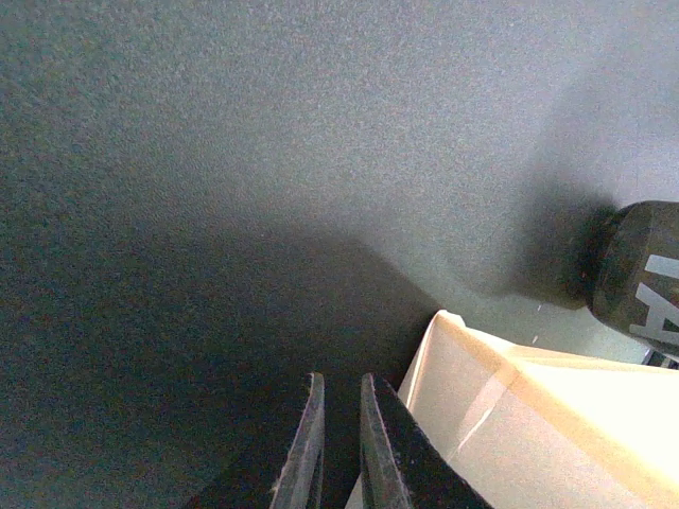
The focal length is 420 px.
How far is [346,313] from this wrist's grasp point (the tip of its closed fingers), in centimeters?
2.1

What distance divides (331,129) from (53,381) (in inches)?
2.61

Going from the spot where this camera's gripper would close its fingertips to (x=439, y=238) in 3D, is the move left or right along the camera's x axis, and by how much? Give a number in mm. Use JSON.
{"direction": "right", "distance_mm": 28}

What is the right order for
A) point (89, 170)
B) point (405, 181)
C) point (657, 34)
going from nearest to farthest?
point (89, 170)
point (405, 181)
point (657, 34)

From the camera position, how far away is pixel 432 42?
0.095 m

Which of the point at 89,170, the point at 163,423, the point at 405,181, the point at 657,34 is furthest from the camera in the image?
the point at 657,34

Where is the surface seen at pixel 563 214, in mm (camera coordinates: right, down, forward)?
(92, -18, 170)

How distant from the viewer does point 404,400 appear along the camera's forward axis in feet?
0.427

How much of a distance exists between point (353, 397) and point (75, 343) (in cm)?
7.4

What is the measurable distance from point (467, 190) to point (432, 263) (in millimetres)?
24

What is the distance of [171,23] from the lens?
0.200ft

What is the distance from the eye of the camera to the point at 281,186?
0.082 metres

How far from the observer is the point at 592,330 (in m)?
0.250

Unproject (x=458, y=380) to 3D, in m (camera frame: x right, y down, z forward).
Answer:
(0.033, 0.035, 0.118)

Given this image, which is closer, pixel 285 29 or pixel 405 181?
pixel 285 29

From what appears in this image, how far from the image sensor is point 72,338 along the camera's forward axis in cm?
6.6

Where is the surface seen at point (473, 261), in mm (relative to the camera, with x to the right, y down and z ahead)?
(43, 1, 136)

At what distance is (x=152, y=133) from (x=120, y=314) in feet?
0.100

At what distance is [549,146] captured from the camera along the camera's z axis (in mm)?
145

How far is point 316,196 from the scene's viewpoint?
88 millimetres

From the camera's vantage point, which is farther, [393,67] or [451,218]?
[451,218]

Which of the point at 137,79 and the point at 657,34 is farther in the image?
the point at 657,34

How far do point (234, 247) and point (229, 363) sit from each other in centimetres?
2.5

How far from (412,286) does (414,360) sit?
0.027 meters

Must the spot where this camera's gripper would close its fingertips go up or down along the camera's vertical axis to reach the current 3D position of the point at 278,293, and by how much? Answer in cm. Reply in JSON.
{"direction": "up", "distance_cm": 2.5}

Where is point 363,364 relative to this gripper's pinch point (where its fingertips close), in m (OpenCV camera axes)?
(0.005, -0.003, 0.020)

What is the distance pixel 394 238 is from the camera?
0.352 ft
